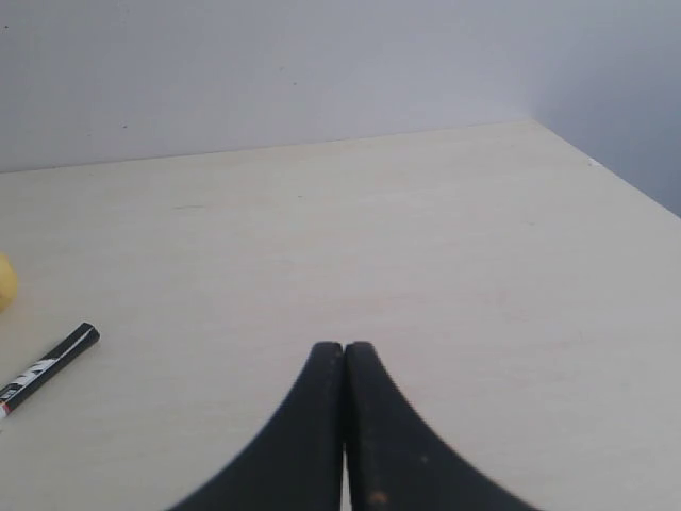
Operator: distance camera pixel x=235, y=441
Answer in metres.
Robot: 0.306 m
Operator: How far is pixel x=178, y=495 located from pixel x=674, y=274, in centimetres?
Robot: 40.4 cm
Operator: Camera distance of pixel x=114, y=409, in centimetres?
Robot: 32.8 cm
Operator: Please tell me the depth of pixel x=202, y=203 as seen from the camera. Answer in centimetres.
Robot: 55.1 cm
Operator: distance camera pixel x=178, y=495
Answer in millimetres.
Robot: 279 mm
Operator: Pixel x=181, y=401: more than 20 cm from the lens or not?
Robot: yep
